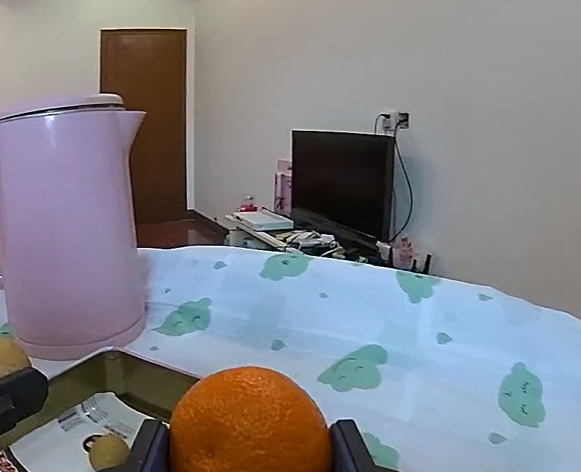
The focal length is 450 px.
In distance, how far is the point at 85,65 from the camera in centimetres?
377.4

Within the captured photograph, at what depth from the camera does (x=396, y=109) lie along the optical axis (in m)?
1.871

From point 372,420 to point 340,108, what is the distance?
2101 millimetres

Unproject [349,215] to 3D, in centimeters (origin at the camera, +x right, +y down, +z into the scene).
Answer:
(26.4, -9.8, 199.9)

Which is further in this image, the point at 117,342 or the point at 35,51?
the point at 35,51

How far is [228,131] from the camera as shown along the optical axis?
3.543m

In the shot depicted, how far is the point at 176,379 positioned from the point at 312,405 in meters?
0.178

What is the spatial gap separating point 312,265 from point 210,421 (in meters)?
0.347

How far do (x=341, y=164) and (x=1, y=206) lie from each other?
1.785m

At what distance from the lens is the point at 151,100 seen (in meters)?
4.159

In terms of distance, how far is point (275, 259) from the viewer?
460mm

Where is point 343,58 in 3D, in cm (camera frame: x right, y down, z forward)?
(28.2, -92.0, 215.8)

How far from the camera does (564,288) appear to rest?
121.6cm

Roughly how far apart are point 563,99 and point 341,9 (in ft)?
4.328

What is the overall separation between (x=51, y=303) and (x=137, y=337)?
9.4 centimetres

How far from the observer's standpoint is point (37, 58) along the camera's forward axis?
3529 millimetres

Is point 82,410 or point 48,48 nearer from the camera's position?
point 82,410

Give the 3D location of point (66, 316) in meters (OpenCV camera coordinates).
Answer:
(-0.192, 0.065, 0.344)

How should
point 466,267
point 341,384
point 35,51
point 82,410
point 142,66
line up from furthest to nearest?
point 142,66
point 35,51
point 466,267
point 341,384
point 82,410

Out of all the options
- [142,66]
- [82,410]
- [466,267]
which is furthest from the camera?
[142,66]

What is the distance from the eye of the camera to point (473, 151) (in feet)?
5.025

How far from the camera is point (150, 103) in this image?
163.50 inches
